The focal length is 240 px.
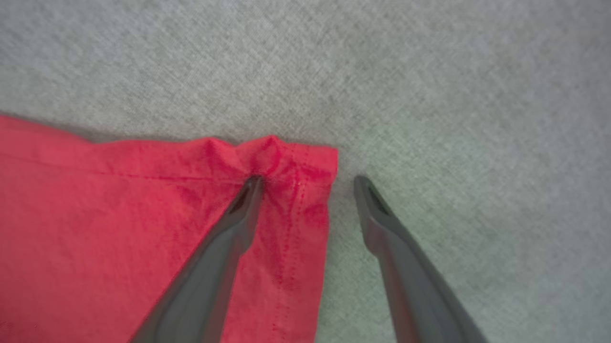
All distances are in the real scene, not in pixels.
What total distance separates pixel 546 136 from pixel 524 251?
4.8 cm

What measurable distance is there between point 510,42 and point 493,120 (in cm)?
2.5

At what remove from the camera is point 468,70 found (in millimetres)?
77

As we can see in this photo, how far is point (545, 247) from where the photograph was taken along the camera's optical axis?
3.61 inches

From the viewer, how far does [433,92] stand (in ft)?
0.27

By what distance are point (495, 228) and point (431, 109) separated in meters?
0.05

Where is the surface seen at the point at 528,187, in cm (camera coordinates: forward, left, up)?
(8.2, -8.1, -0.7)

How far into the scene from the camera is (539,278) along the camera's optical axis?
0.10 m

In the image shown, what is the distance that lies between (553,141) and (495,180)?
0.076 feet

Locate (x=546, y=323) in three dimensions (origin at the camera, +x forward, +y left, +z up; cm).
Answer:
(11.2, -12.6, -8.1)

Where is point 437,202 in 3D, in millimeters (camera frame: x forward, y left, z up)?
(88, -50, -13)

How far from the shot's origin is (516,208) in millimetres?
84

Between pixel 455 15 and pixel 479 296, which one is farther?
pixel 479 296

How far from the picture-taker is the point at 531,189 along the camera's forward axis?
82 millimetres

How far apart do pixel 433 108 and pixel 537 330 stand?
0.442 ft

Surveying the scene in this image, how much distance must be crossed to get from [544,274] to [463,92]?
3.63 inches

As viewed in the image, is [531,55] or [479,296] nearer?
[531,55]

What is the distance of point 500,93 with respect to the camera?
7.7 centimetres

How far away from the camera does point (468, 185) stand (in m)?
0.08

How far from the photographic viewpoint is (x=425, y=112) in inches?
3.26
